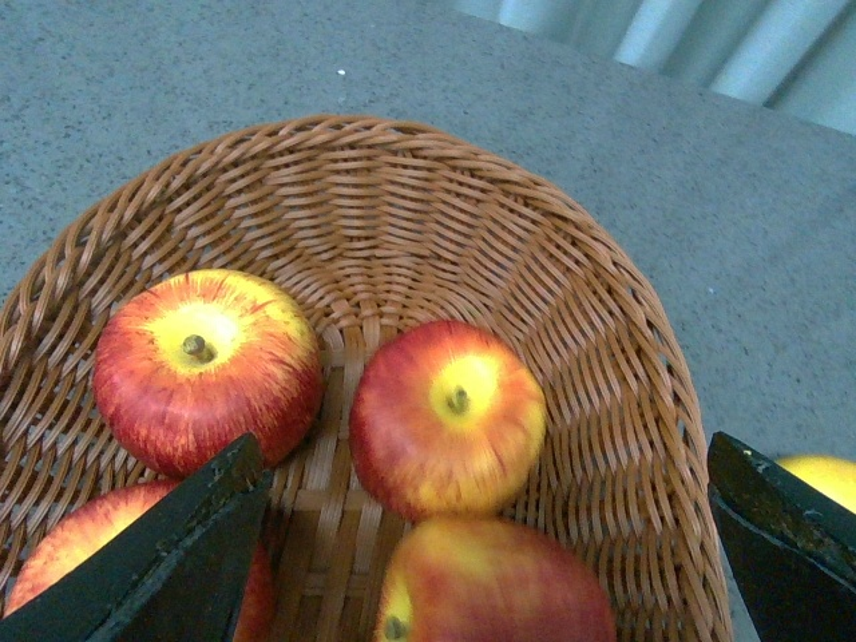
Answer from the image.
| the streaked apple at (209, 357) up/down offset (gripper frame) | Down by 2.2 cm. |
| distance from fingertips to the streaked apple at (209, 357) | 10.2 cm. |
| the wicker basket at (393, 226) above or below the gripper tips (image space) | Above. |
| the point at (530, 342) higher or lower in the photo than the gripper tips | Higher. |
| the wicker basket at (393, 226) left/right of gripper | Left. |
